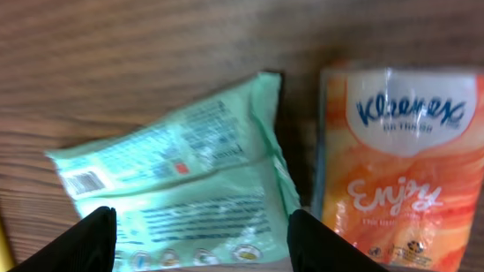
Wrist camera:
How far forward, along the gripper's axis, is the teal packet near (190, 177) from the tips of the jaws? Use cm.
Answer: Something like 3.5 centimetres.
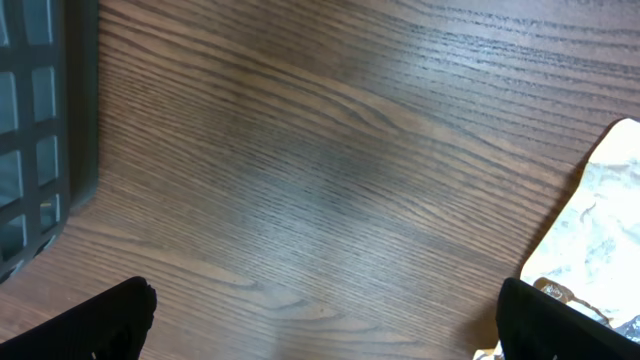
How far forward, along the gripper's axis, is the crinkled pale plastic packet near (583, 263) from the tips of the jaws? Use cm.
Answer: Something like 8.1 centimetres.
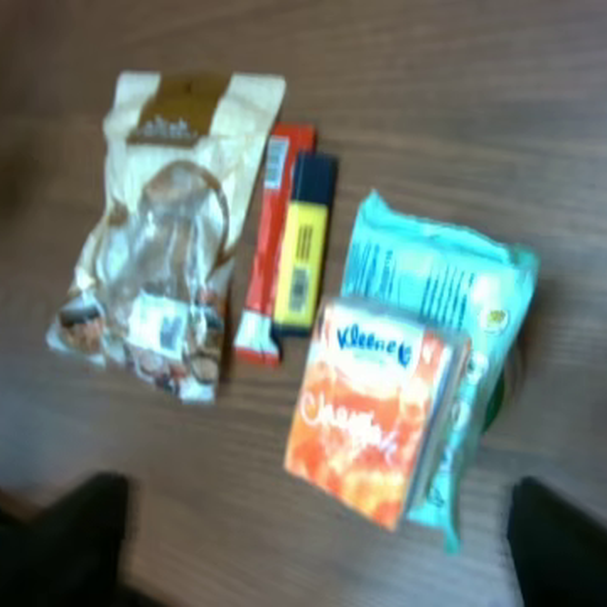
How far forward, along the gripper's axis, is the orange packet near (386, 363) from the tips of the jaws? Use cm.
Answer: Something like 9.4 centimetres.
